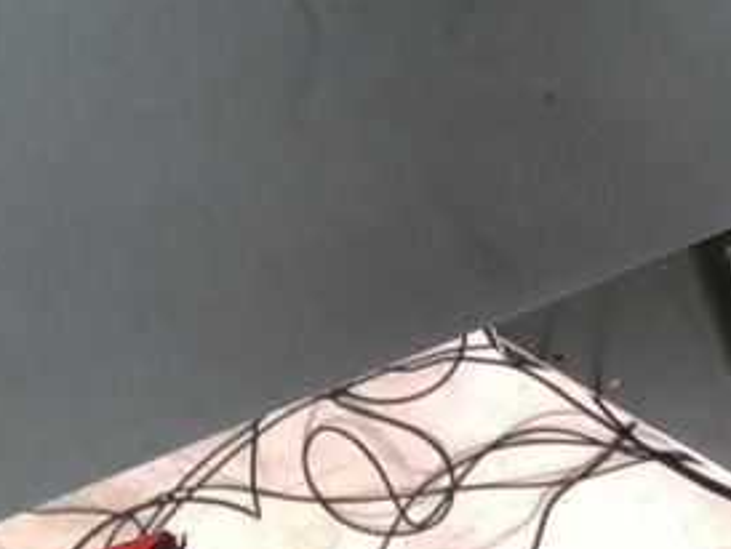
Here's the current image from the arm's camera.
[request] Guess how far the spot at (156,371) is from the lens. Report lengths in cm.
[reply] 21.9 centimetres from the camera.
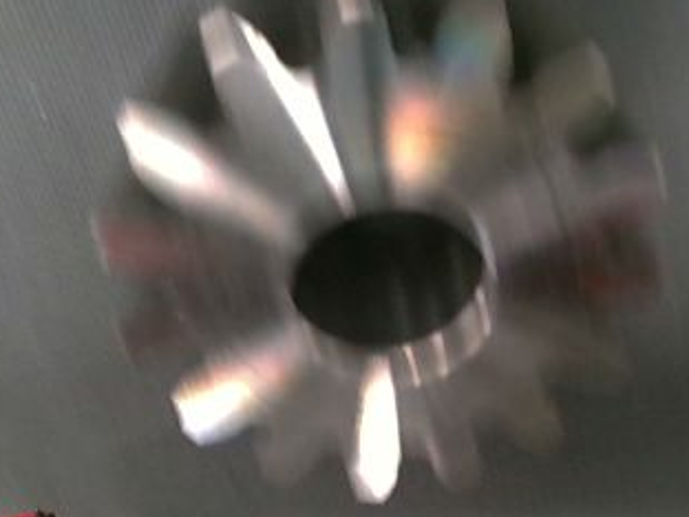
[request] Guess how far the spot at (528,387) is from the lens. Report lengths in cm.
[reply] 7.0 centimetres from the camera.
